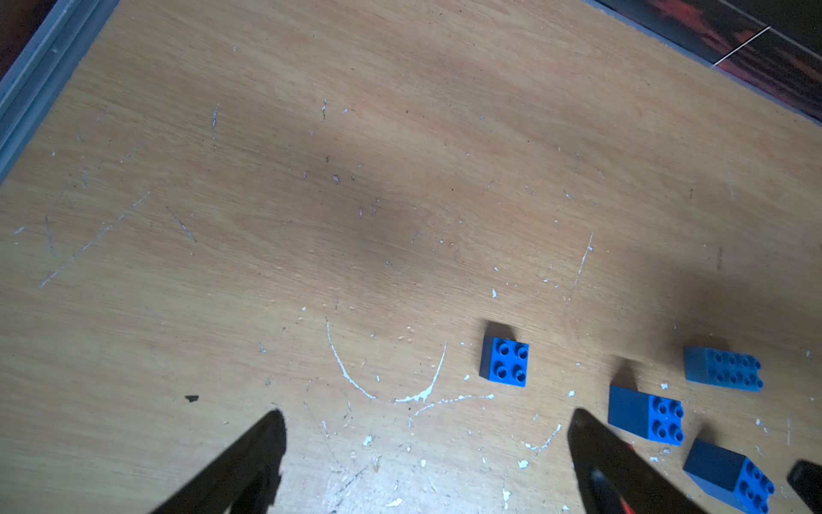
State the lateral offset of the dark blue brick @ (x=503, y=365) with respect to the gripper tips. Give it in mm. Return JSON. Positive means left.
Answer: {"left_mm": -67}
find the forward offset of the dark blue brick @ (x=503, y=365) from the fingertips along the gripper's pointing direction
Give it in mm. Return JSON.
Answer: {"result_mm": 110}
